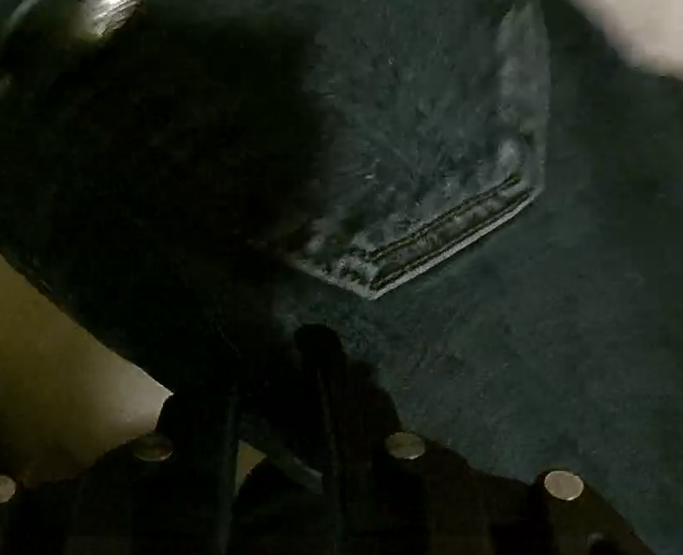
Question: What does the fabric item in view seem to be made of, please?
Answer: It seems to be made of denim.

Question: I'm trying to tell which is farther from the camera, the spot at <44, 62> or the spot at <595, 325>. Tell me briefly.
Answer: The more distant is the spot at <595, 325>.

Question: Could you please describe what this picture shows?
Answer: A dimly lit close-up shows a dark denim garment with a stitched pocket, with black gripper fingers along the bottom edge.

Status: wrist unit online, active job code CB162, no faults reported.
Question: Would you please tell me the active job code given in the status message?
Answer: The active job code is CB162.

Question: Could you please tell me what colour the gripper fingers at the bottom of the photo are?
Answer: Black

